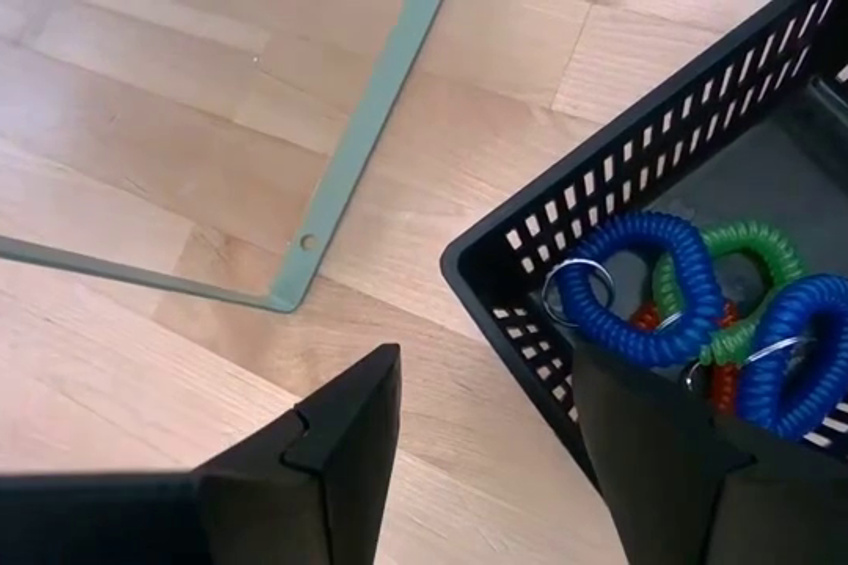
From which side should air be blown at the black basket seen at (790, 134) to move it toward the photo's middle, right or left?
[A] right
[B] left
[A]
If the picture stays fixed, which way must the frame move to put the blue coil seen at (822, 295) in the centre, left or right?
[A] left
[B] right
[B]
